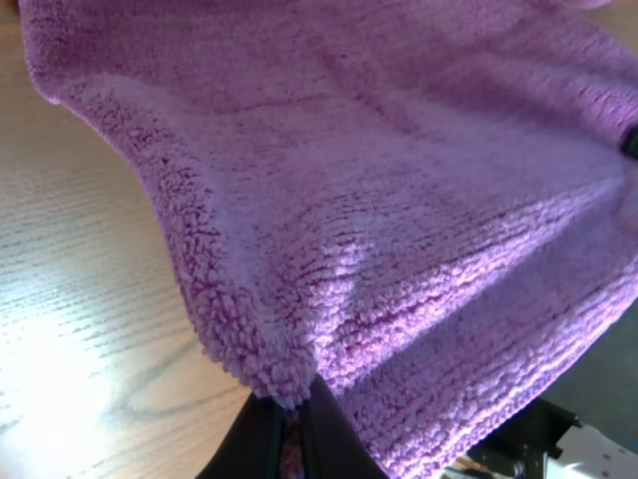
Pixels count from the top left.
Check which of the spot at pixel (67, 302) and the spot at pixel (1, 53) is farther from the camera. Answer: the spot at pixel (67, 302)
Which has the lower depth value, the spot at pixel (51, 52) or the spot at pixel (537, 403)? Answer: the spot at pixel (51, 52)
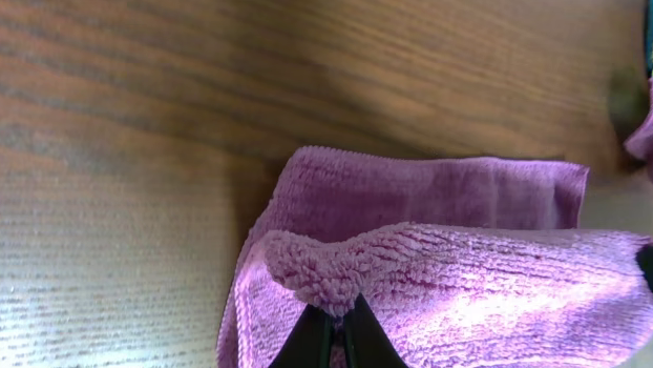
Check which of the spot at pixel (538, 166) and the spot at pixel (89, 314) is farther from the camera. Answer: the spot at pixel (538, 166)
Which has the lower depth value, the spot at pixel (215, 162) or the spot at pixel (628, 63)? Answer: the spot at pixel (215, 162)
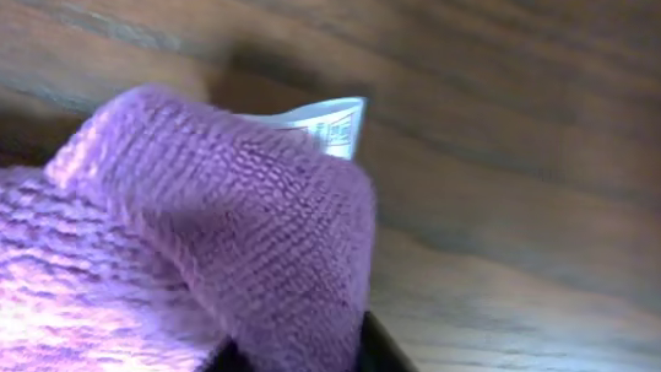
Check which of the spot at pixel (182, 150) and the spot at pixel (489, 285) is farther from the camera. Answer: the spot at pixel (489, 285)
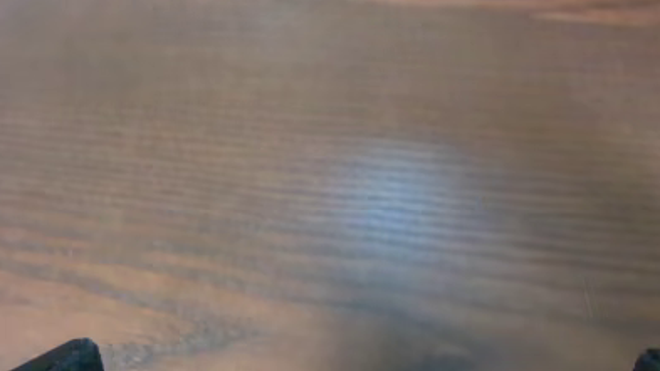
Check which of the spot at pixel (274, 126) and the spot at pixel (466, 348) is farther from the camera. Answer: the spot at pixel (274, 126)
